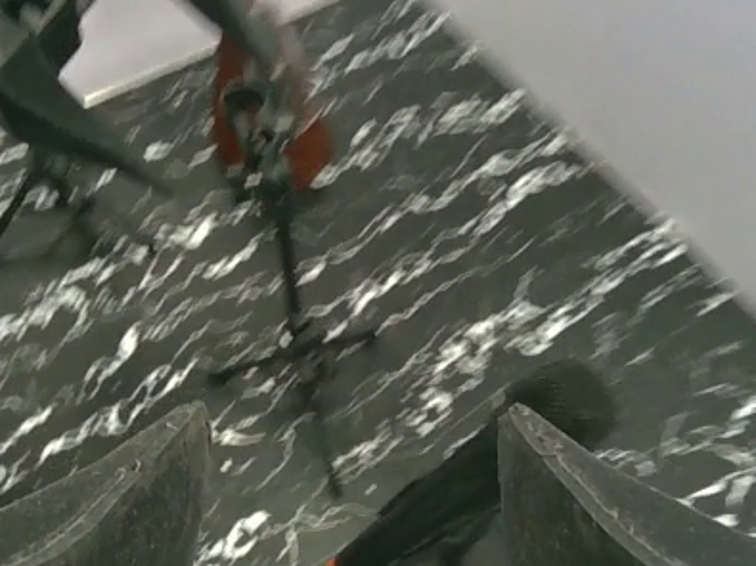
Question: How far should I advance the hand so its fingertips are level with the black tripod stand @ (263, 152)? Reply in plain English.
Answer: 257mm forward.

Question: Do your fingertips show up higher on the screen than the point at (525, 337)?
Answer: No.

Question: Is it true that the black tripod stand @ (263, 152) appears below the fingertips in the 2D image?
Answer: No.

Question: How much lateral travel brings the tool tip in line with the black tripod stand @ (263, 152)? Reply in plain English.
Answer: Maybe 52mm to the left.

